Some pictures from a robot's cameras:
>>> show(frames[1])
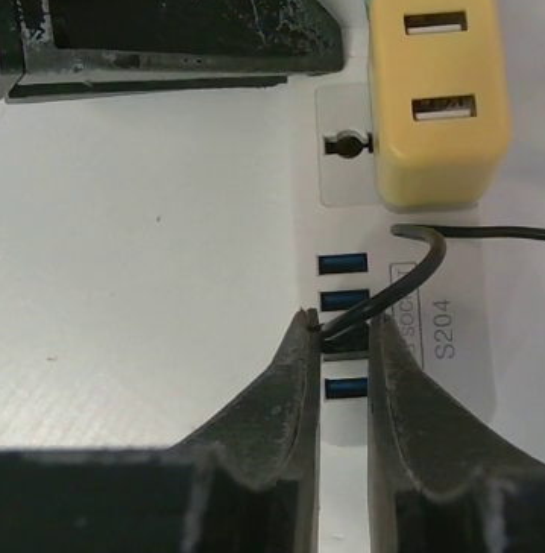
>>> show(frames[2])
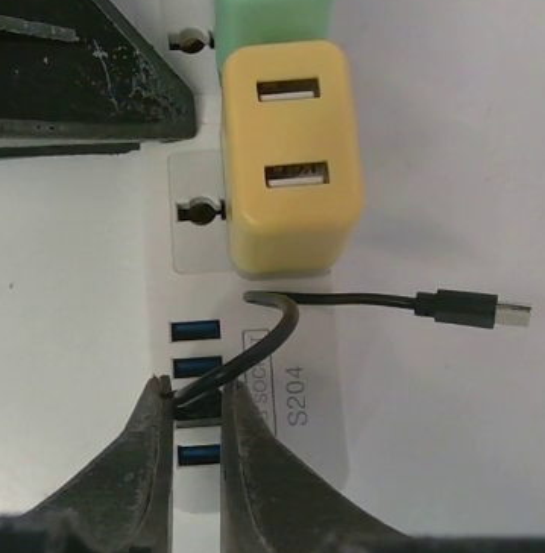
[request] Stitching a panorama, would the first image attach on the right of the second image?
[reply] no
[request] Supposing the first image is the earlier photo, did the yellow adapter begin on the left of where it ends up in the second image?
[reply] no
